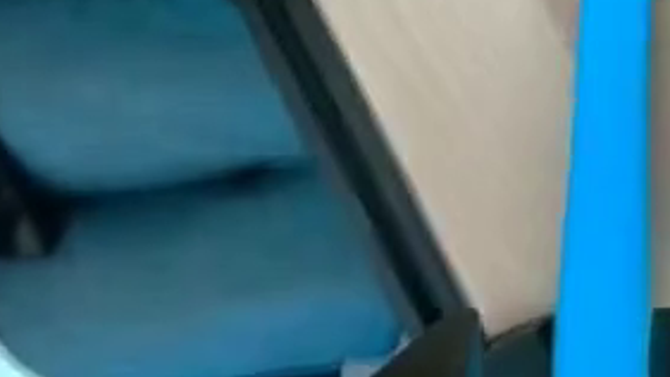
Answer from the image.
- From where the camera is, is the surface at <461, 359> the more distant one compared to the surface at <344, 156>? (Y/N)
= N.
- What's the camera's distance to the surface at <413, 113> in centimeters? Number only.
= 16.2
- is the surface at <656, 187> more distant from the lens than the surface at <406, 151>
(Y/N)
= N.
